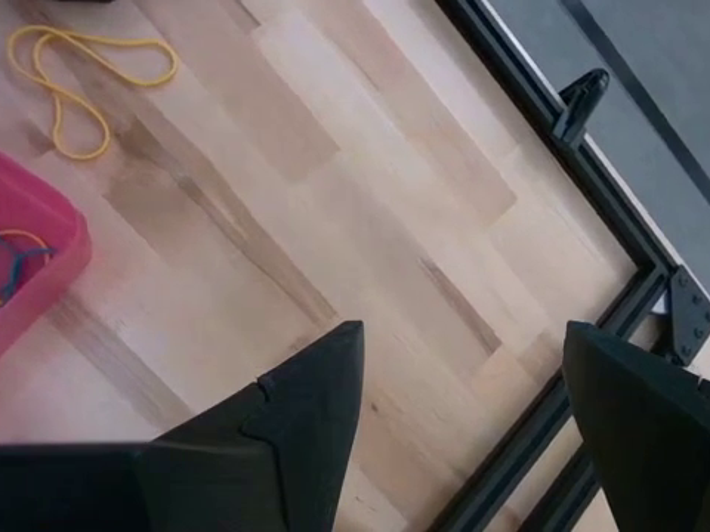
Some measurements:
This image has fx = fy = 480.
You're trying to reach the pink bin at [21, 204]. Move left or right? Return JSON.
Answer: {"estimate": "left"}
How far does the pink bin lie from the point of view of this shot? Give it in cm. A rough figure will do. Return JSON.
Answer: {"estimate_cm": 26}
